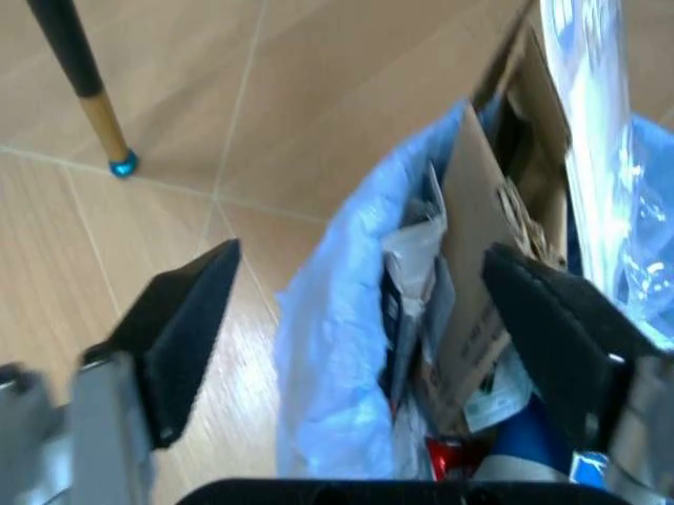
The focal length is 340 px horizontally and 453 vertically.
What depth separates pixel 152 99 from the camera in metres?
0.49

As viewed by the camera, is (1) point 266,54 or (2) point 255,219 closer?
(2) point 255,219

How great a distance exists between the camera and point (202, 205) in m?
0.45

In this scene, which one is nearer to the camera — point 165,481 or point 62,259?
point 165,481

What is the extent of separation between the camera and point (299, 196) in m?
0.46

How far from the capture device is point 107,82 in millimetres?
496

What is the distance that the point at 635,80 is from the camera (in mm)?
560

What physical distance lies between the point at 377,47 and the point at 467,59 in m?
0.14

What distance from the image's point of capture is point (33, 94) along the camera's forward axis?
0.48m

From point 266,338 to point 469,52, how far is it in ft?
1.51

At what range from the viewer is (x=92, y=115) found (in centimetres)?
37.7

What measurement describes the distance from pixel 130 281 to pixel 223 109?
21.7cm

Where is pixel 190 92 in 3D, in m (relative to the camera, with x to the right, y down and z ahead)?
(-0.213, -0.177, 0.499)

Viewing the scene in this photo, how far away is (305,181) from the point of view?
1.539 feet

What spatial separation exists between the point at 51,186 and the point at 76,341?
167 millimetres

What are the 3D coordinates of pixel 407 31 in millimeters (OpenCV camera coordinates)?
(117, -271, 557)

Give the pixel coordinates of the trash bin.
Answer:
(337,337)
